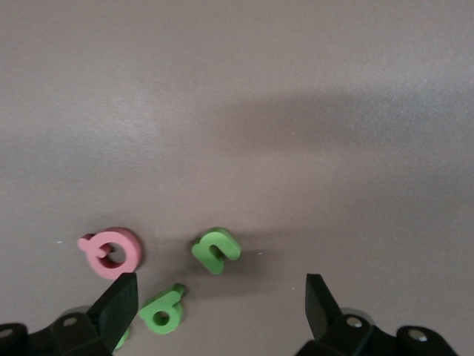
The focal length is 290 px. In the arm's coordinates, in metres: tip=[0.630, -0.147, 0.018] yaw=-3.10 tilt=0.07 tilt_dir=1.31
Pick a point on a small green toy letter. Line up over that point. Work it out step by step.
Small green toy letter: at (216, 244)
Spot straight below the gripper: (224, 270)
Offset right in the image ≈ -0.004 m
Offset up in the image ≈ 0.021 m
Image right, in the arm's axes = (cos(yaw), sin(yaw)) = (cos(-3.10), sin(-3.10)) = (-0.999, -0.042)
Image up, in the arm's axes = (-sin(yaw), cos(yaw)) = (0.042, -0.999)
Move = offset right * image right + offset up * image up = -0.004 * (-0.999, -0.042) + 0.021 * (0.042, -0.999) = (0.005, -0.021) m
Goal = tip + move = (0.630, -0.147) + (0.005, -0.021) = (0.635, -0.168) m
Distance to move = sqrt(0.005^2 + (-0.021)^2) = 0.022 m
Lined up to begin with (within 0.02 m)? 0.022 >= 0.02, so no
